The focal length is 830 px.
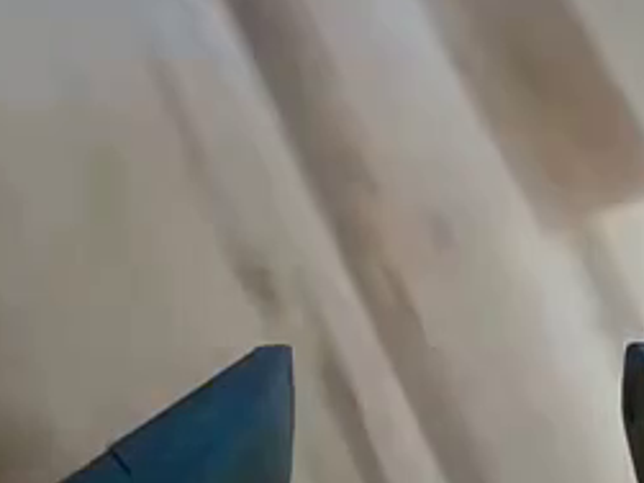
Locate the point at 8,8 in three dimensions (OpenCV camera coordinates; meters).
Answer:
(-0.050, -0.038, 0.138)

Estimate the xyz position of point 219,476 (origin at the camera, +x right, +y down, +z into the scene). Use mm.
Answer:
(-9, 20, 74)

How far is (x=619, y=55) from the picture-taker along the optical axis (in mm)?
193

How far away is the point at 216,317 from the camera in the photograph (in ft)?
0.429

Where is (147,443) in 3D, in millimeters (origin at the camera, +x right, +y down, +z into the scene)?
(-16, 18, 78)

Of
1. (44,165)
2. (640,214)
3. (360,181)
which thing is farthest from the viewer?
(640,214)

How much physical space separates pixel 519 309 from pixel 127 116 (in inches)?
3.03

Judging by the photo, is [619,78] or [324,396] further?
[619,78]

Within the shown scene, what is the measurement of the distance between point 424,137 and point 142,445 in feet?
0.323

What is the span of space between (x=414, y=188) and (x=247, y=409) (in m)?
0.079

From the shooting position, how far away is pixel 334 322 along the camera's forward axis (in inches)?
5.42

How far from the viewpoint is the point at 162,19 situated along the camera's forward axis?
149 mm

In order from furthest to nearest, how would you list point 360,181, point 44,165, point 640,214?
1. point 640,214
2. point 360,181
3. point 44,165

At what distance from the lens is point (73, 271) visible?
0.412ft

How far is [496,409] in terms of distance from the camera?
0.468 feet

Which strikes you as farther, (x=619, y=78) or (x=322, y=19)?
(x=619, y=78)

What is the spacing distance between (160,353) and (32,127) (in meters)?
0.040

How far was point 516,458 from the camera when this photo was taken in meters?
0.140

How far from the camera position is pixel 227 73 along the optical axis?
0.490 ft

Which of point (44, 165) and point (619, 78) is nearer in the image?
point (44, 165)

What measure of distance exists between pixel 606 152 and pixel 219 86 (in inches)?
3.40

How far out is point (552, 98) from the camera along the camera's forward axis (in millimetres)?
178

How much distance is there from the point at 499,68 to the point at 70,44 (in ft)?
0.285
